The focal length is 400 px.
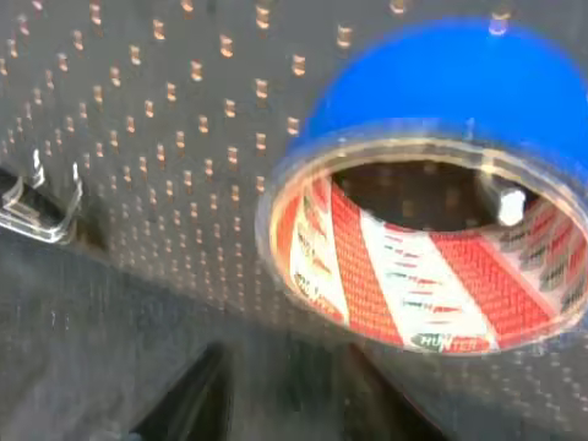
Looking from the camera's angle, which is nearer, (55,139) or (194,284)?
(55,139)

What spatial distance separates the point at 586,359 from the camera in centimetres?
20.4

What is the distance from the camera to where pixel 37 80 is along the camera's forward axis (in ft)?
0.605

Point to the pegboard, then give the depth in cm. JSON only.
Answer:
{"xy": [114, 110], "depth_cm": 18.2}

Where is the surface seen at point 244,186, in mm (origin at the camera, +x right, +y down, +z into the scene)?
(-24, -16, 193)

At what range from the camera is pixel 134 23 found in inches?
5.67

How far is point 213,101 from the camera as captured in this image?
15.9 cm

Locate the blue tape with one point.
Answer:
(457, 85)

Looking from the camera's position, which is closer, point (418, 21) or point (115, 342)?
point (418, 21)

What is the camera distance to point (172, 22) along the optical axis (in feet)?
0.454

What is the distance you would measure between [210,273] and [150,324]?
0.075 m

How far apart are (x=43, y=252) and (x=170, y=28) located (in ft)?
0.907

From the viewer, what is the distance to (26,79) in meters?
0.186

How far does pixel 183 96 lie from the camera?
162 millimetres

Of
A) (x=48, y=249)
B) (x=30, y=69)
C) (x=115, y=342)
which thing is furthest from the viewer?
(x=48, y=249)

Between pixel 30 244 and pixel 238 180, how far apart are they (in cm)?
25.4

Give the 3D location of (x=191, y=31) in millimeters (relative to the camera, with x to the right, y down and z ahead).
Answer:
(-36, -66, 138)

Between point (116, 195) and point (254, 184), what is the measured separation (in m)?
0.102

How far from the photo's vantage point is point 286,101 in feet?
0.483

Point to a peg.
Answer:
[511,205]
